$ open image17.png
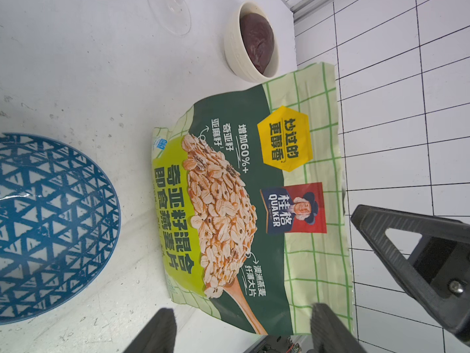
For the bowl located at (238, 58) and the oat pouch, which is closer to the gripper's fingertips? oat pouch
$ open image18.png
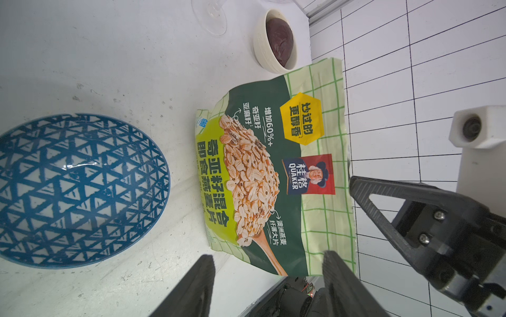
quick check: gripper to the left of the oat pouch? yes
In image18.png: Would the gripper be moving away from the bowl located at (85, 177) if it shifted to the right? yes
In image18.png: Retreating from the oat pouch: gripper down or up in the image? down
